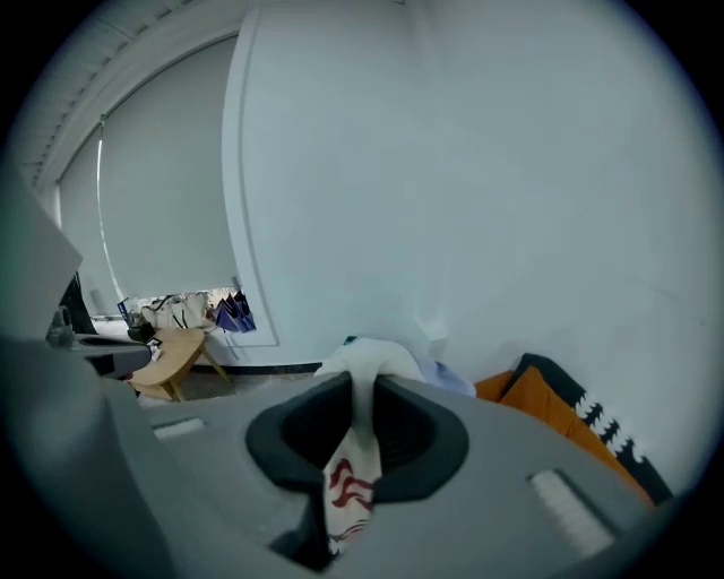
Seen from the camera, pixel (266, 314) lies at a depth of 902 mm.
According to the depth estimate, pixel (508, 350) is 470 mm from the camera.
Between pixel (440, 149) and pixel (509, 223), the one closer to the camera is pixel (509, 223).
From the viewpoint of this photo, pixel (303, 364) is 1079 mm away.
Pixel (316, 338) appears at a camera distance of 1020 mm.
